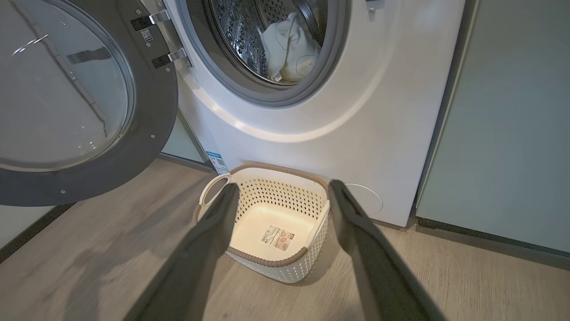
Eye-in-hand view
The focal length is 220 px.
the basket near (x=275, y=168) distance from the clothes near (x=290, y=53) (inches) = 11
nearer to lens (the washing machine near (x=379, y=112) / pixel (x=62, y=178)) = washing machine near (x=379, y=112)
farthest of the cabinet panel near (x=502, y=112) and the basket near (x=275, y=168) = basket
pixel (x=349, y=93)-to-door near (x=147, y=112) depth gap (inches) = 4
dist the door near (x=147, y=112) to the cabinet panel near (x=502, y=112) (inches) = 23
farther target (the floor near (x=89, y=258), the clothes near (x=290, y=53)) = floor
